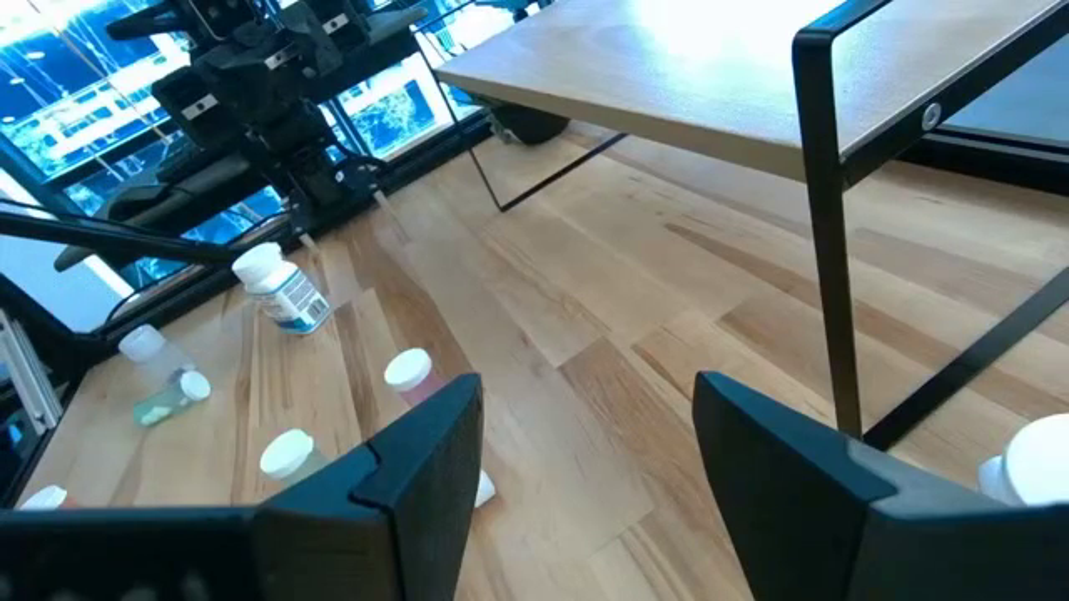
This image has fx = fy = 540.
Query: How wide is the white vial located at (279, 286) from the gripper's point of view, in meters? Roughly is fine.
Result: Somewhere near 0.05m.
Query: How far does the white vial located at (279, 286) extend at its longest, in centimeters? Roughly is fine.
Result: Maybe 9cm.
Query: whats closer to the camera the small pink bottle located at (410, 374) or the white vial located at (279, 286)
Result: The small pink bottle is nearer the lens.
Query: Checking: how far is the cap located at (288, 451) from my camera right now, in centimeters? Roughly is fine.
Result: Close to 28cm.
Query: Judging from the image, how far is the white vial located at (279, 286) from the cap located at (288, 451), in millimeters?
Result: Looks like 229mm.
